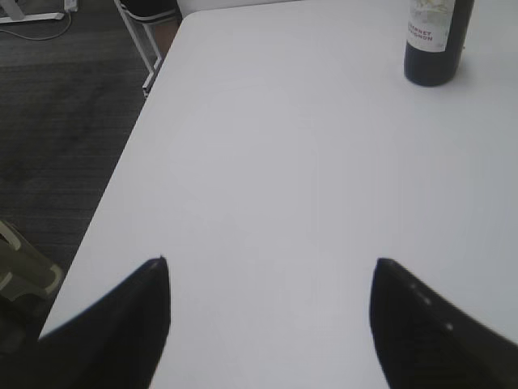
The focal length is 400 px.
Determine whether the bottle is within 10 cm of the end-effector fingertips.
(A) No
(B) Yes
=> (A) No
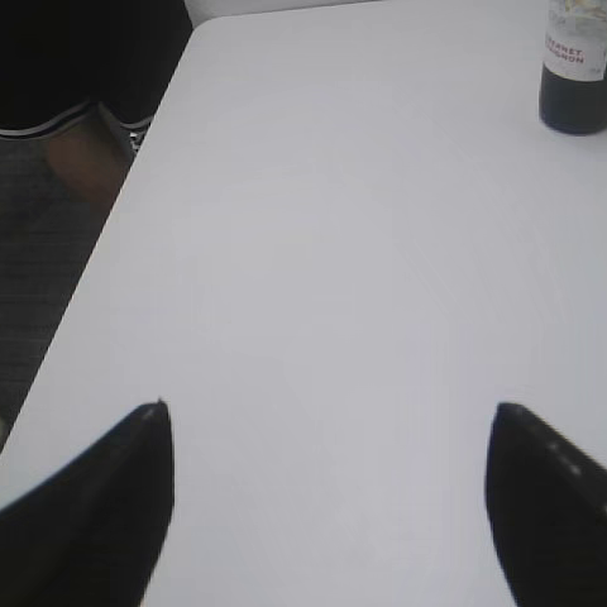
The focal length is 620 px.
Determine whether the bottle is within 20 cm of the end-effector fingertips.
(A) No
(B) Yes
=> (A) No
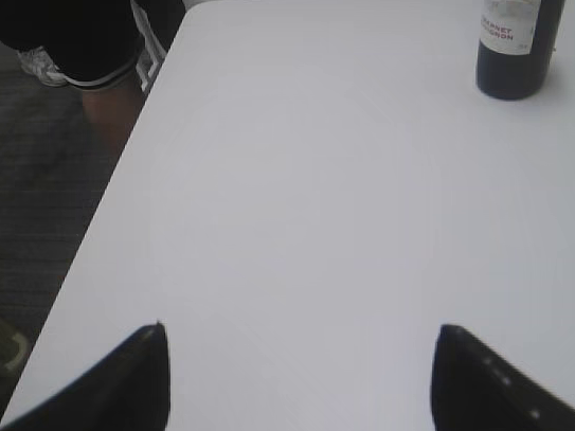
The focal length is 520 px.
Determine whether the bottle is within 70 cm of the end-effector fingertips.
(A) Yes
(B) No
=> (A) Yes
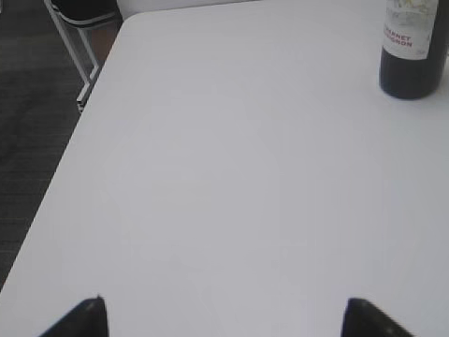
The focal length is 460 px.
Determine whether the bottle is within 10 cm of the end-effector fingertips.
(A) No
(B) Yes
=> (A) No
